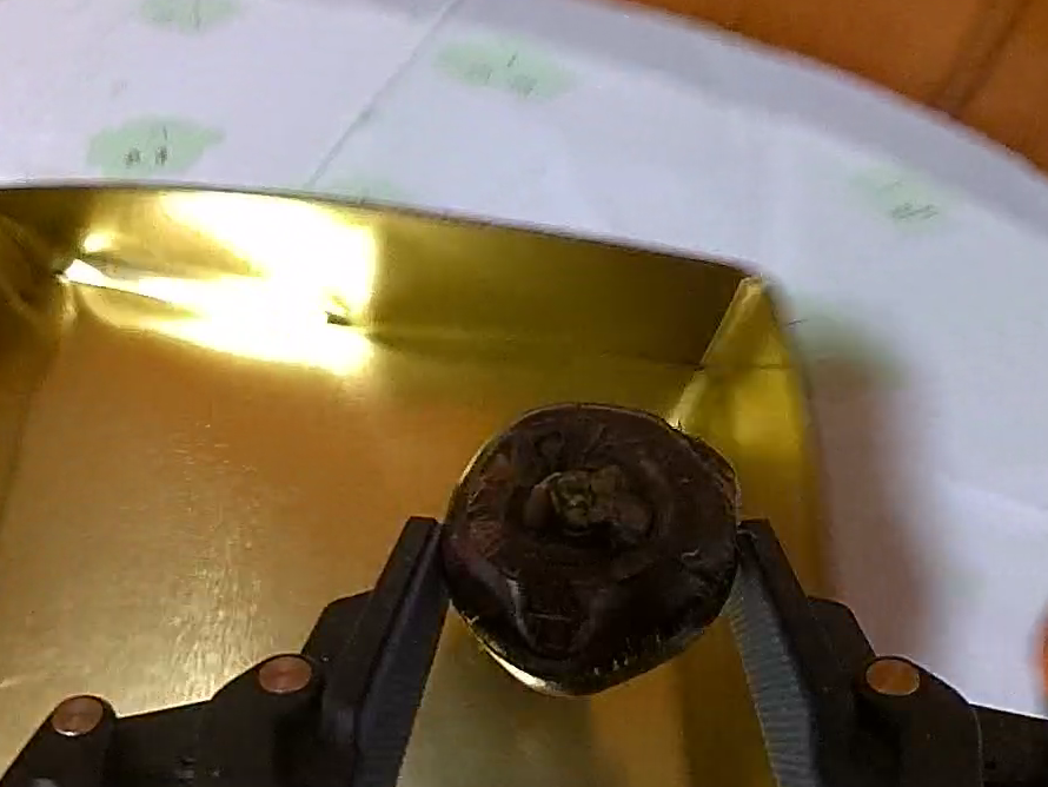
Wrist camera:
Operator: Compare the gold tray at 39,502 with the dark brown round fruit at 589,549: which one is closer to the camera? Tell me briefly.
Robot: The dark brown round fruit is closest.
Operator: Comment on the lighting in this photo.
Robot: A bright light is reflecting off the shiny gold surface, leaving a blown-out glare at the upper left.
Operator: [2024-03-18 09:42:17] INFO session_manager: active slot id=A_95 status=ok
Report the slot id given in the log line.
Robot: A_95
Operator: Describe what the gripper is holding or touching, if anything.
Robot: The gripper is holding a dark brown, round object that looks like a fruit between its two jaws.
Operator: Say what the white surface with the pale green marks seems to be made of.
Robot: Paper or thin fabric
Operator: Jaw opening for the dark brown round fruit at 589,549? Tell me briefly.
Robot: Approximately 4.5 centimetres.
